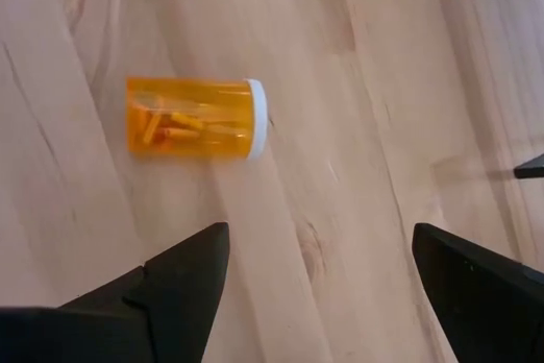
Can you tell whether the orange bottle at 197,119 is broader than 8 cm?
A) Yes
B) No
B
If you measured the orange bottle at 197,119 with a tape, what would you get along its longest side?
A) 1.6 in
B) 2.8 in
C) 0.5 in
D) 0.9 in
B
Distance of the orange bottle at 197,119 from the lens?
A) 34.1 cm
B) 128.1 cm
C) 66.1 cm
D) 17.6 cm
D
